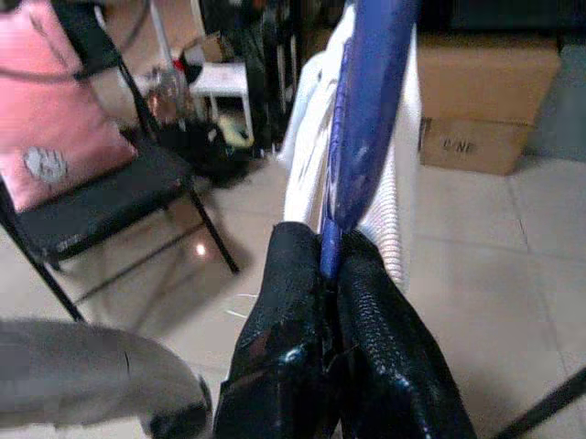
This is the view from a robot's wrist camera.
The camera depth at point (x=84, y=311) is 1.097 m.
Of point (x=27, y=352) and point (x=131, y=176), the lower depth value goes to point (x=27, y=352).
Between point (x=179, y=163) and point (x=135, y=358), the one closer to the camera is point (x=135, y=358).
The vector from point (x=27, y=352) to point (x=179, y=163) has a length of 0.709 m.
In this image, the depth of point (x=111, y=207) is roughly 0.840 m.
Looking through the camera, point (x=140, y=119) is about 1.031 m away.
